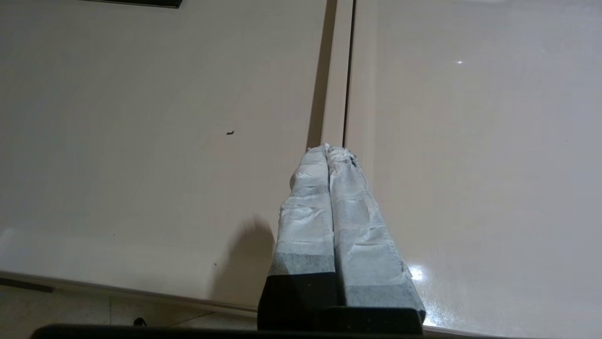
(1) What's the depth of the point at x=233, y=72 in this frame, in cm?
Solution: 28.1 cm or so.
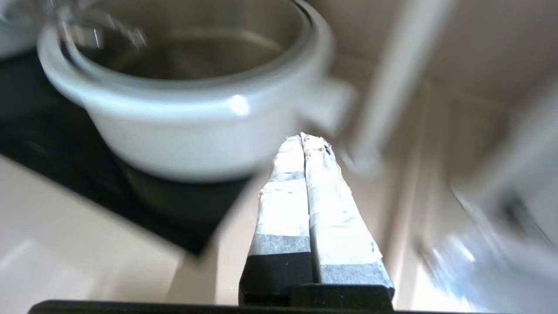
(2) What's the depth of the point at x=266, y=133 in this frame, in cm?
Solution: 30.7 cm or so.
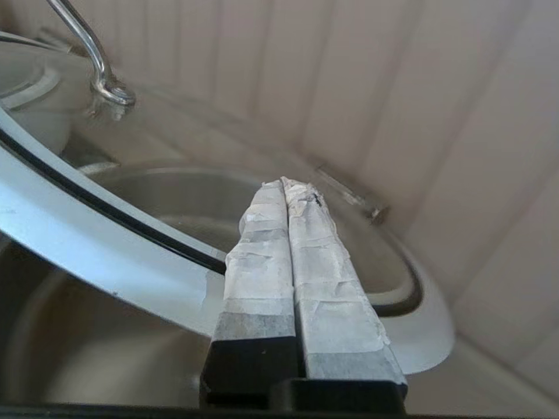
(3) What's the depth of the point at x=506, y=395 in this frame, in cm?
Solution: 37.6 cm or so.
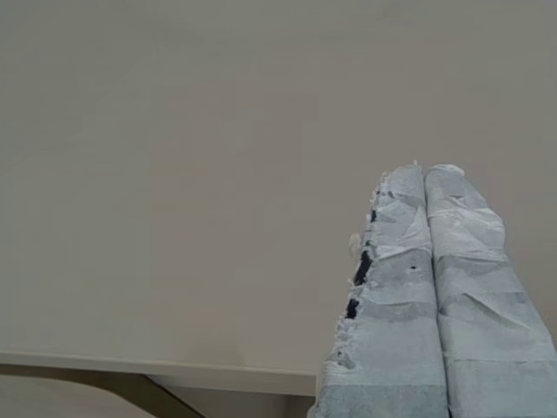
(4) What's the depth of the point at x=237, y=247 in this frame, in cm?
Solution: 24.0 cm or so.
